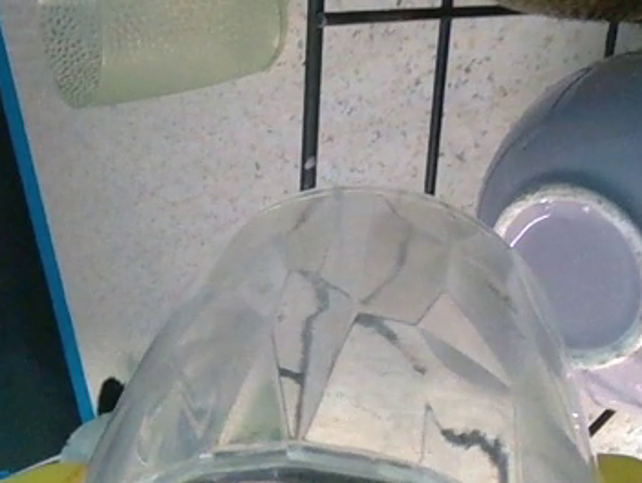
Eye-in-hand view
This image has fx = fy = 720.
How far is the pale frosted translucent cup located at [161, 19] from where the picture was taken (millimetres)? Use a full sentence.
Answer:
The pale frosted translucent cup located at [161, 19] lies at roughly 334 mm from the camera.
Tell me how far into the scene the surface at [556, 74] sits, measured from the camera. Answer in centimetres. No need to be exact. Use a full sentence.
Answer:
From the lens, the surface at [556, 74] is about 28 cm away.
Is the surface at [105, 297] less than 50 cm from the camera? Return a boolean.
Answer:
false
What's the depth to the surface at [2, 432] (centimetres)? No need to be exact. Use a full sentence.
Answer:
In this image, the depth of the surface at [2, 432] is roughly 77 cm.
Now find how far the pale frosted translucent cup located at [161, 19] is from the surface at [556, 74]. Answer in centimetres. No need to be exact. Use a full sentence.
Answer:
The estimated distance from the pale frosted translucent cup located at [161, 19] to the surface at [556, 74] is 18 cm.
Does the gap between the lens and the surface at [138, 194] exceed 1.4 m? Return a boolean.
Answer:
false
